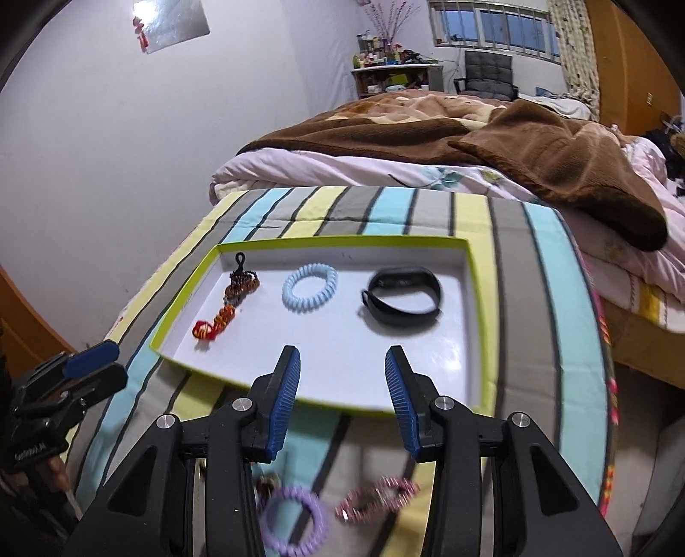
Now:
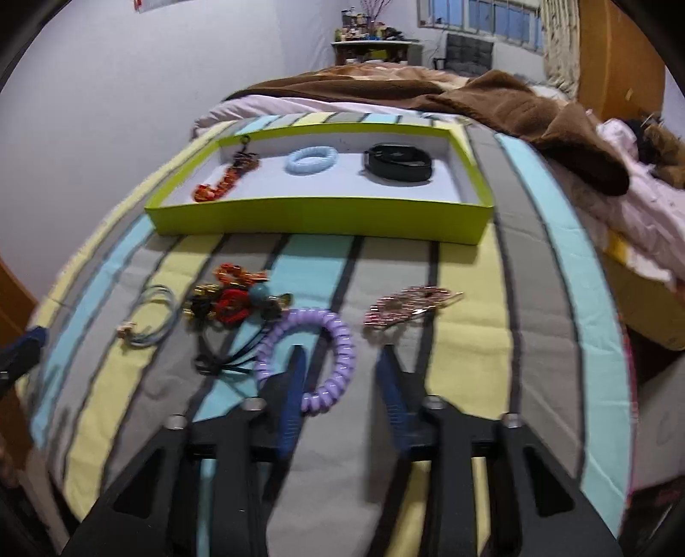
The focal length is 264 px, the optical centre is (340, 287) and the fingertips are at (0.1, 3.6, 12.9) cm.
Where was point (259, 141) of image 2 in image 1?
[258, 251]
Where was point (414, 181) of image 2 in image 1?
[418, 326]
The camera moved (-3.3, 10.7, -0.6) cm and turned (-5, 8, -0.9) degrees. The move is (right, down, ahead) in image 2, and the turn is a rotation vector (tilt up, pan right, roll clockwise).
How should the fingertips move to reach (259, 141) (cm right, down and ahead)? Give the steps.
Same point in image 1: (258, 251)
Lens distortion: too large to triangulate
Depth by eye ≈ 26.7 cm
Right of the camera ≈ -9.6 cm
Down from the camera ≈ -17.3 cm
From the fingertips = (right, down, depth) - fingertips = (-9.6, -17.3, 26.7) - (0.1, 3.6, 12.9) = (-9.7, -20.9, 13.8) cm
Between the fingers? no
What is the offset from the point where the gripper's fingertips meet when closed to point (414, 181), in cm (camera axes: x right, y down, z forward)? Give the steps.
Same point in image 1: (418, 326)
Lens distortion: too large to triangulate
Depth by eye ≈ 21.4 cm
Right of the camera ≈ 6.6 cm
Down from the camera ≈ -9.4 cm
From the fingertips = (right, down, depth) - fingertips = (6.6, -9.4, 21.4) - (0.1, 3.6, 12.9) = (6.5, -13.0, 8.5) cm
Between the fingers? no
